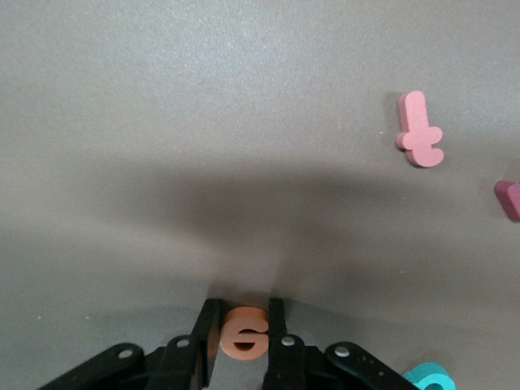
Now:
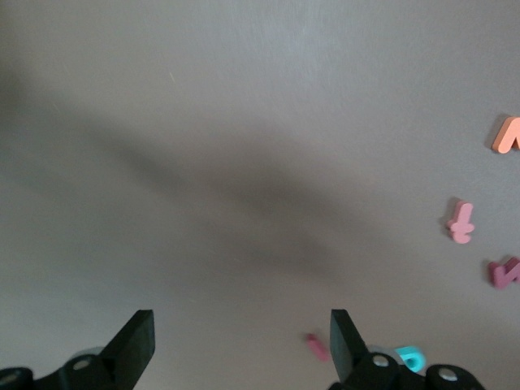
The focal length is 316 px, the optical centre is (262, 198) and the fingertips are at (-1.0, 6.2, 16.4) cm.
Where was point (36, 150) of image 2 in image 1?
out of view
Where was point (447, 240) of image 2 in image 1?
[408, 167]
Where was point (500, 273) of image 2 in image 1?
[517, 195]
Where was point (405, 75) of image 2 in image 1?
out of view
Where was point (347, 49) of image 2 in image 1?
out of view
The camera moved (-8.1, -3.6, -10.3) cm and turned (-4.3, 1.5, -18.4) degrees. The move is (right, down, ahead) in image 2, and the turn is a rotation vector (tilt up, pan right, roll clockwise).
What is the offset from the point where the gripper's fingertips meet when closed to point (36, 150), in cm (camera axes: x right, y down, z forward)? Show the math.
Same point in image 1: out of view, so can't triangulate
Estimated depth ≈ 23.5 cm
Right of the camera ≈ -17.0 cm
Down from the camera ≈ -3.6 cm
From the fingertips = (right, down, depth) − fingertips = (-17.0, -3.6, 23.5) − (-1.0, 6.2, 16.4) = (-16.0, -9.8, 7.1) cm
Would the fingertips close on that exact spot? no
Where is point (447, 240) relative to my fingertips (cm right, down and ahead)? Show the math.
Same point in image 1: (408, 167)
Lens distortion: small
Without the rotation = (408, 167) rotated by (4.3, -1.5, 18.4) degrees = (405, 190)
Parallax in y = 190 − 240 = -50 px
Pixels from centre = 190 − 198 = -8 px
Depth = (focal length × move down − pixels from centre × move ahead) ÷ parallax = (316 × (-3.6) − (-8) × (-10.3)) ÷ (-50) = (-1137.6 − 82.4) ÷ (-50) = -1220 ÷ (-50) = 24.4 cm
Right of the camera = (x − centre x) × depth ÷ focal length = (447 − 262) × 24.4 ÷ 316 = 14.3 cm
Down from the camera = (y − centre y) × depth ÷ focal length = (240 − 198) × 24.4 ÷ 316 = 3.2 cm
From the fingertips = (right, down, depth) − fingertips = (14.3, 3.2, 24.4) − (-1.0, 6.2, 16.4) = (15.3, -3.0, 8.0) cm
Would the fingertips close on that exact spot? no
